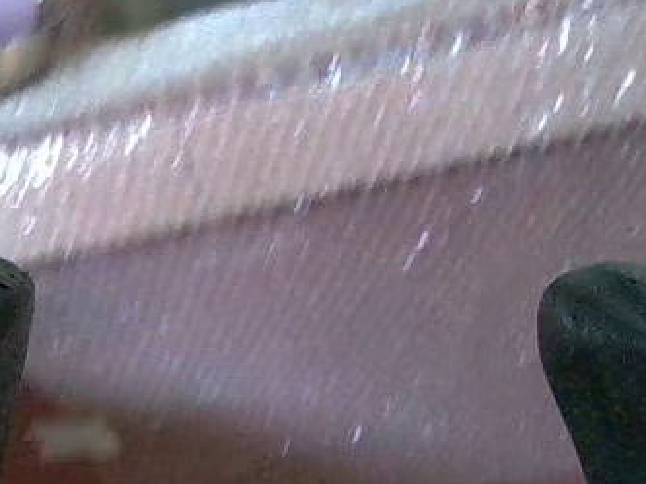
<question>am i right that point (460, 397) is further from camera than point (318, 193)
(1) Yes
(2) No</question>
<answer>(1)</answer>
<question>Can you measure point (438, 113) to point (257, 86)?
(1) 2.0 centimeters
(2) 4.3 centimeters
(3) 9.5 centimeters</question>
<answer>(3)</answer>
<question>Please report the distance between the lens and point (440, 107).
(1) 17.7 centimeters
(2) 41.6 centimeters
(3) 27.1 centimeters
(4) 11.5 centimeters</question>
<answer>(2)</answer>
